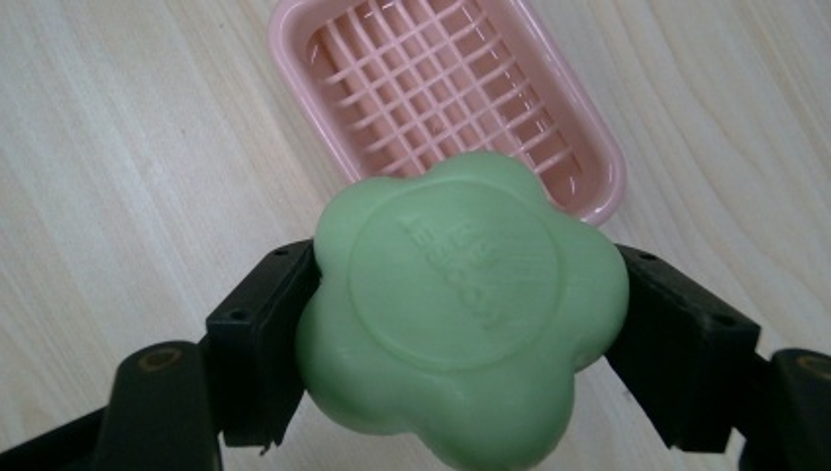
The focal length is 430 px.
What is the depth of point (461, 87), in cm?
16.1
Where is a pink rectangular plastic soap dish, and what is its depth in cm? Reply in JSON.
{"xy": [428, 79], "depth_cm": 16.1}
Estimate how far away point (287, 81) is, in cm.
14.0
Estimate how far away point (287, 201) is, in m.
0.17
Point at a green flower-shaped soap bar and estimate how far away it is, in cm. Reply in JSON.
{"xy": [465, 309], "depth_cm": 6.8}
